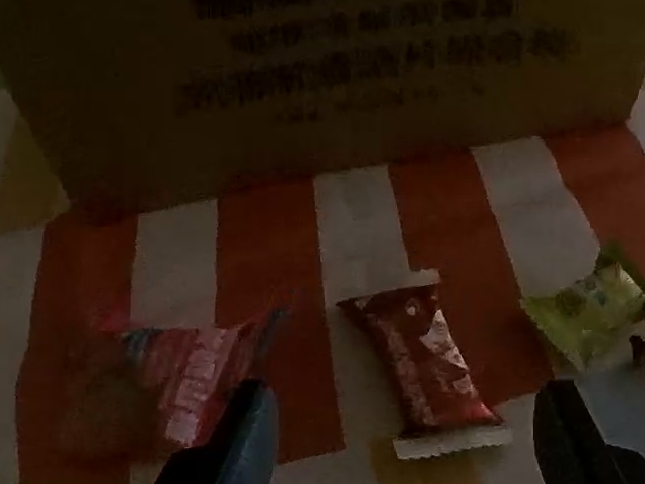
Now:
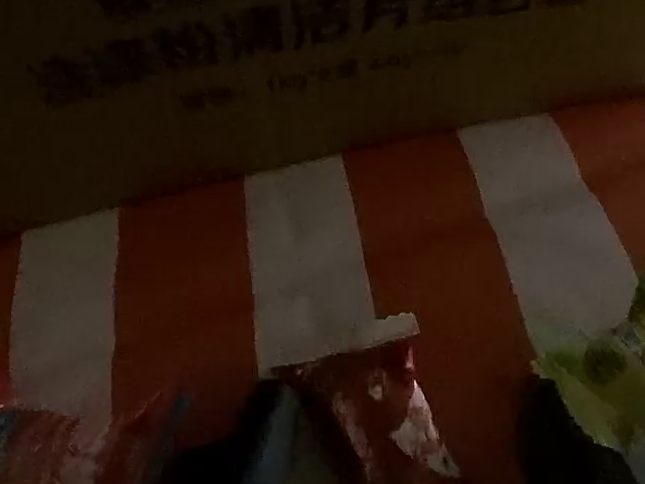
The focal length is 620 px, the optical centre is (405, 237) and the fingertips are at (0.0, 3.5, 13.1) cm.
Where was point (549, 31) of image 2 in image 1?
[538, 76]
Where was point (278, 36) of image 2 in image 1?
[347, 73]
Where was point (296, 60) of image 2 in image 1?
[358, 91]
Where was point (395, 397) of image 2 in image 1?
[424, 315]
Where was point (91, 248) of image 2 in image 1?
[195, 225]
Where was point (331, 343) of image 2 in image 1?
[378, 287]
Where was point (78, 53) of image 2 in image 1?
[208, 80]
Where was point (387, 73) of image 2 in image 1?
[421, 102]
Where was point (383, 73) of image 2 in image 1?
[419, 102]
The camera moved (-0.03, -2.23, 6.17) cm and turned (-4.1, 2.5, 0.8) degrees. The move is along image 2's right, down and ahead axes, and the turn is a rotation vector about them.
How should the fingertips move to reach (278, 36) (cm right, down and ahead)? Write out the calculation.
Match in image 1: (347, 73)
Lens distortion: too large to triangulate
Estimated depth ≈ 13.0 cm
Right of the camera ≈ -2.8 cm
Down from the camera ≈ -4.4 cm
From the fingertips = (right, down, depth) − fingertips = (-2.8, -4.4, 13.0) − (0.0, 3.5, 13.1) = (-2.8, -7.9, -0.1) cm
Is that point where the fingertips would close? no
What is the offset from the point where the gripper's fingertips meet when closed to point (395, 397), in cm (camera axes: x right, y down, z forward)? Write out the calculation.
Match in image 1: (424, 315)
Lens distortion: small
With the camera's turn undone = (424, 315) rotated by (4.1, -2.5, -0.8) degrees = (398, 270)
Shift in y = 270 − 397 = -127 px
Pixels from centre = 270 − 237 = 33 px
Depth = (focal length × move down − pixels from centre × move ahead) ÷ shift = (620 × (-2.23) − 33 × 6.17) ÷ (-127) = (-1382.6 − 203.61) ÷ (-127) = -1586.21 ÷ (-127) = 12.5 cm
Right of the camera = (x − centre x) × depth ÷ focal length = (395 − 405) × 12.5 ÷ 620 = -0.2 cm
Down from the camera = (y − centre y) × depth ÷ focal length = (397 − 237) × 12.5 ÷ 620 = 3.2 cm
From the fingertips = (right, down, depth) − fingertips = (-0.2, 3.2, 12.5) − (0.0, 3.5, 13.1) = (-0.2, -0.3, -0.6) cm
Is that point where the fingertips would close? yes
